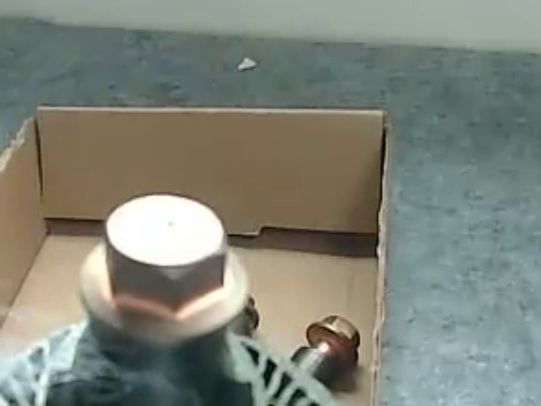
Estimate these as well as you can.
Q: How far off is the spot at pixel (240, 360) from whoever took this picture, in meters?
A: About 0.108 m.
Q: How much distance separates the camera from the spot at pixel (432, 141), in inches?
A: About 16.0 in.
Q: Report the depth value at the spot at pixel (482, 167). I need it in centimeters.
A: About 39.0 cm.
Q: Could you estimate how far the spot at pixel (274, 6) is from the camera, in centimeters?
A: About 49.0 cm.
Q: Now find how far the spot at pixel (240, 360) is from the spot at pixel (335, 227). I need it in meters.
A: About 0.242 m.
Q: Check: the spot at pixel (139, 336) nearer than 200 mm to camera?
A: Yes.
